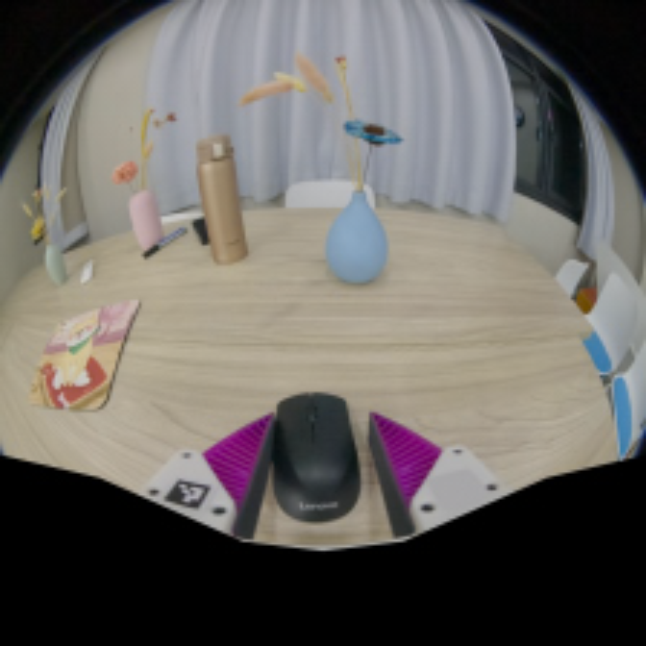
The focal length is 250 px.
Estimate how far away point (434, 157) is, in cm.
79.7
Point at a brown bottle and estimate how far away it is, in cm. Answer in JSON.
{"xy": [217, 165], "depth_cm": 29.0}
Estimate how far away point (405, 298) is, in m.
0.33
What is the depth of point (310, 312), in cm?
30.6
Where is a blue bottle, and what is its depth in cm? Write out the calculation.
Pixel: (359, 243)
Endpoints: (327, 236), (385, 236)
Size in the image = 385 - 327 = 58 px
Real size ≈ 7.4 cm
Distance = focal length × real size / size in the image = 250 × 7.4 / 58 = 31.9 cm
